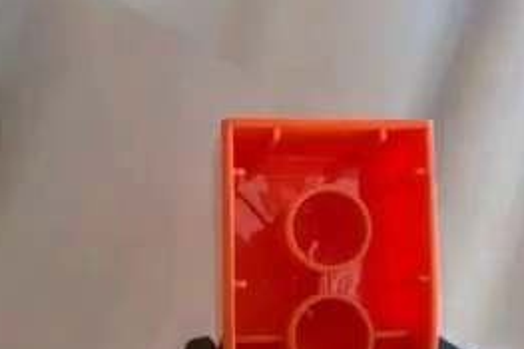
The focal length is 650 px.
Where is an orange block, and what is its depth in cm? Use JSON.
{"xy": [331, 262], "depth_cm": 9.2}
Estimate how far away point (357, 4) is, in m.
0.144
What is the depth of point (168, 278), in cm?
13.4
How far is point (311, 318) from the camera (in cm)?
9.1
